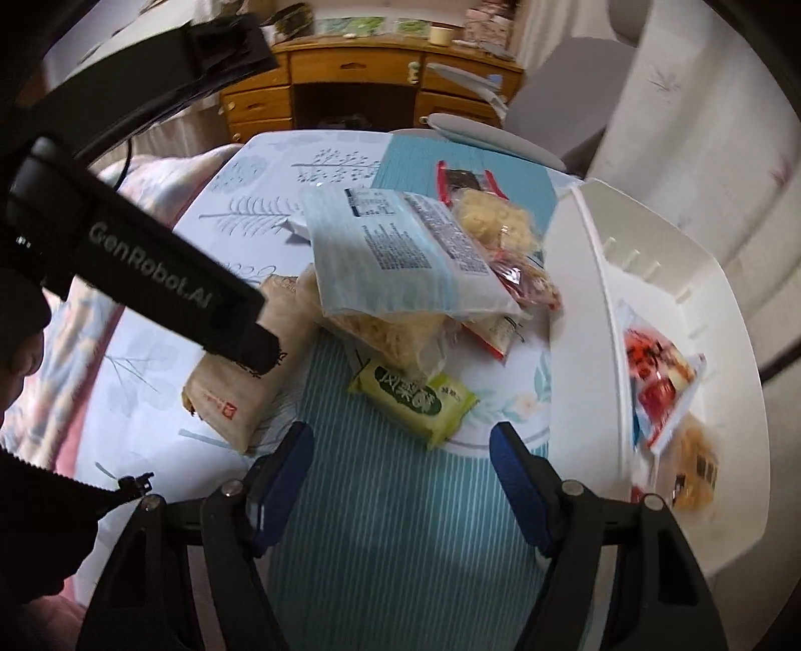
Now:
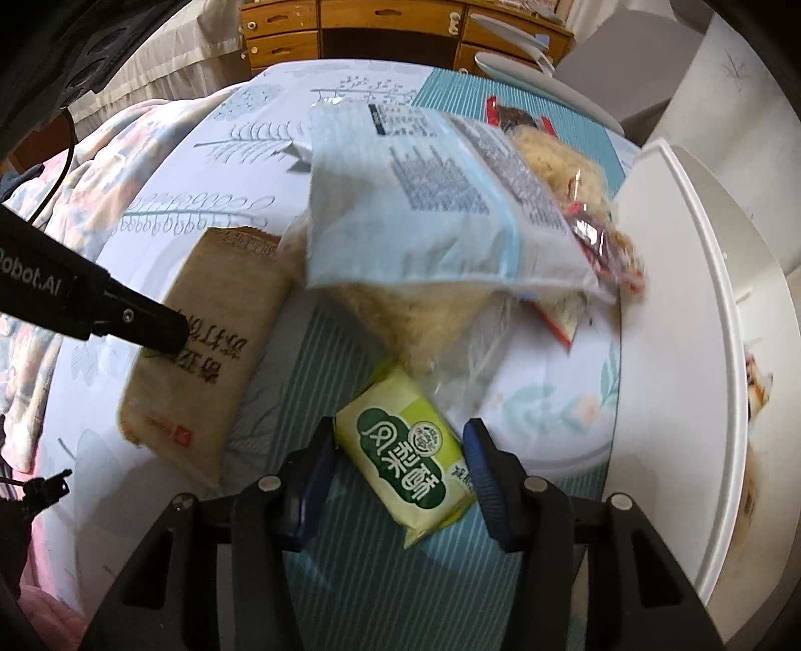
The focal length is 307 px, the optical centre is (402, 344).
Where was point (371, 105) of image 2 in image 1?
[346, 190]
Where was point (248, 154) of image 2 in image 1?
[249, 228]
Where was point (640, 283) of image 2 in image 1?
[556, 302]
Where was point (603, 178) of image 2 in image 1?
[531, 221]
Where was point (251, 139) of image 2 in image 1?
[248, 214]
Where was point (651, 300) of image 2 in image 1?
[567, 314]
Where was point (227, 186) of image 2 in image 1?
[235, 256]
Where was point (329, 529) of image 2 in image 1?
[338, 503]
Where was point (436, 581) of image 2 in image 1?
[423, 540]
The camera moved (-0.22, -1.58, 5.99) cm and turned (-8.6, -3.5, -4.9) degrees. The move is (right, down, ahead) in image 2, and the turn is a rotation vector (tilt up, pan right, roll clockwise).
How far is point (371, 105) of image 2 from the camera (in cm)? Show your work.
Match in image 1: (346, 190)
Lens distortion: too large to triangulate
Depth ≈ 13.3 cm
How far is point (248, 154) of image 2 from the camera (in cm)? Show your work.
Match in image 1: (249, 228)
Lens distortion: too large to triangulate
Depth ≈ 18.0 cm
